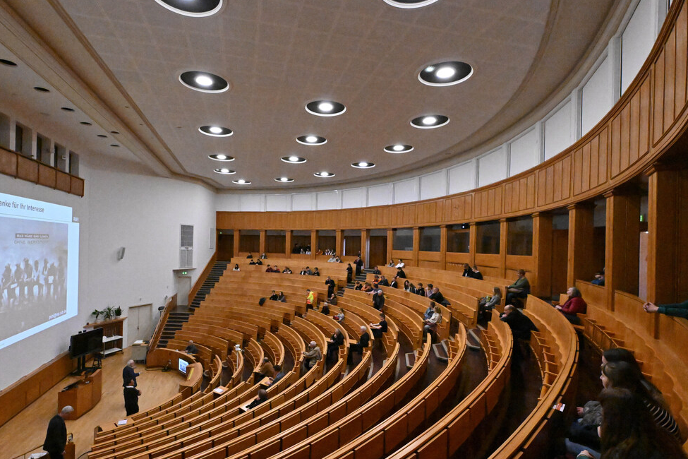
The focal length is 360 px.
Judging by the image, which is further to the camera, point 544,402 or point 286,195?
point 286,195

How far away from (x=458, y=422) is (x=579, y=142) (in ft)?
18.4

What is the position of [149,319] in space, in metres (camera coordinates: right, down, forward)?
(-7.62, 3.51, 13.35)

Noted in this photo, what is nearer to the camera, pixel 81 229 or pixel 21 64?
pixel 21 64

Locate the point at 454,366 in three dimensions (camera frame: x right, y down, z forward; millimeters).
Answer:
(1208, 1535, 4072)

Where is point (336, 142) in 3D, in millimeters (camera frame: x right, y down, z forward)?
(-272, -2508, 10700)

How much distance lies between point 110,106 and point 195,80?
2.83 metres

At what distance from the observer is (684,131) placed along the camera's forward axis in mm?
3170

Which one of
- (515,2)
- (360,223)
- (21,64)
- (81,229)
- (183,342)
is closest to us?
(515,2)

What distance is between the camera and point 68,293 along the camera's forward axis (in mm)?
9237

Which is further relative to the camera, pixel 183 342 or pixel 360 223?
pixel 360 223

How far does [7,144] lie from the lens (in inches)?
282

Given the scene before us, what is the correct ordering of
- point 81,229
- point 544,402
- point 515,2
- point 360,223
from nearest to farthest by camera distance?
1. point 544,402
2. point 515,2
3. point 81,229
4. point 360,223

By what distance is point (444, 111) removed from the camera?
8363 mm

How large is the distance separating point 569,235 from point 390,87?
4.18 m

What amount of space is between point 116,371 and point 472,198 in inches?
474

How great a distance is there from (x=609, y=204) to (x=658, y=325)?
2.20 meters

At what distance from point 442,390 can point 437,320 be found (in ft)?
9.88

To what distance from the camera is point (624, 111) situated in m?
4.90

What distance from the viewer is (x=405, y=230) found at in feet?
53.1

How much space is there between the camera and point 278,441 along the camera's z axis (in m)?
3.32

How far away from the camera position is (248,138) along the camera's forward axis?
10.2 metres

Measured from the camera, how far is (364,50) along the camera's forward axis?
5759 millimetres
